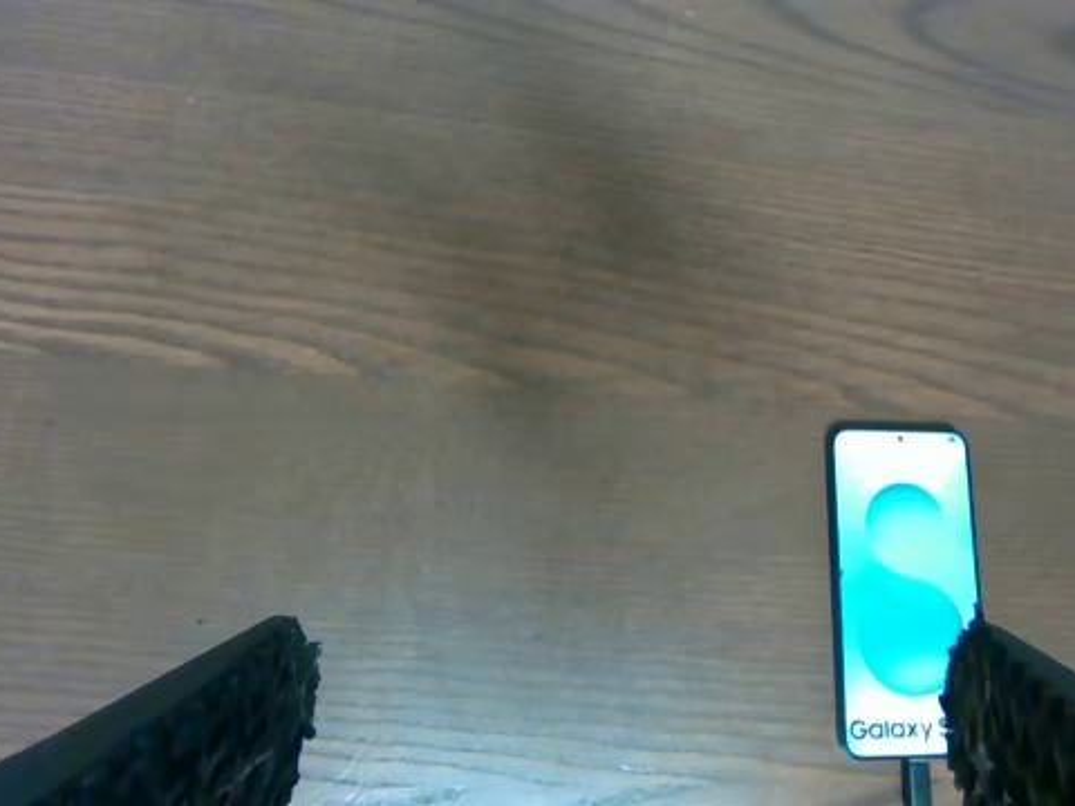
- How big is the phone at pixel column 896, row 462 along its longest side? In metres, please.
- 0.158 metres
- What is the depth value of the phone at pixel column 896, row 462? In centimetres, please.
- 36.7 centimetres
